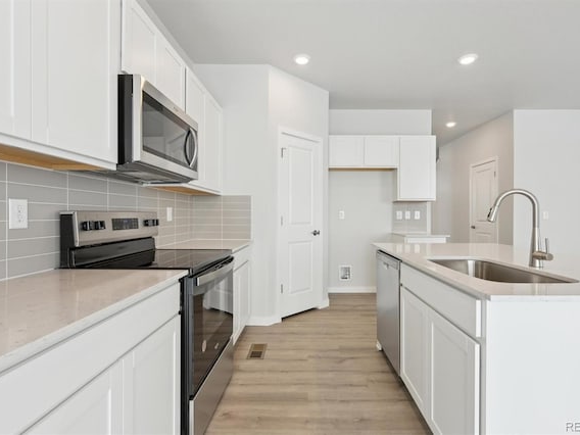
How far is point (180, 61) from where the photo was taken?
2290 mm

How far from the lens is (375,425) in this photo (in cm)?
176

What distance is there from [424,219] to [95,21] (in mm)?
4369

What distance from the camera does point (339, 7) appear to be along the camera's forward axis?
2.47 meters

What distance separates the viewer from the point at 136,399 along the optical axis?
110cm

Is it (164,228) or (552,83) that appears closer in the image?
(164,228)

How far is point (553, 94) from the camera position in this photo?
13.5 ft

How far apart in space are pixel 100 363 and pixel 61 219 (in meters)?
0.94

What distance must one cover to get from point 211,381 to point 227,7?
2.53 m

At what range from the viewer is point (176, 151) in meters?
2.04

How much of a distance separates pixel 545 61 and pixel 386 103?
5.74ft

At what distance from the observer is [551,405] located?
3.44 ft

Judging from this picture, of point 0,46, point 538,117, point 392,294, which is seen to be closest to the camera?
point 0,46

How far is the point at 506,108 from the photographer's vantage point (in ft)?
15.4

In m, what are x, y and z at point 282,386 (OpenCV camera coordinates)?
(-0.05, 1.10, 2.18)

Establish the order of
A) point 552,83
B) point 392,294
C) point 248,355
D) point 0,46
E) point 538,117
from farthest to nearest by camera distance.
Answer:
point 538,117
point 552,83
point 248,355
point 392,294
point 0,46

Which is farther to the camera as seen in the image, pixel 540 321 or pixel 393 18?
pixel 393 18

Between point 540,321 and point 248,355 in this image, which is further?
point 248,355

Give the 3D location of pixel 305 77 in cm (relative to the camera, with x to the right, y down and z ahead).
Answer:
(18, -155, 369)

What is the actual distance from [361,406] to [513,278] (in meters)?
1.11

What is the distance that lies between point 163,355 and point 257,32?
2.59 meters

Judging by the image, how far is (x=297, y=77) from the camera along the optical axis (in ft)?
12.1

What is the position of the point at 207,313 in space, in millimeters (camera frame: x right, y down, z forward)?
(-428, 505, 1769)
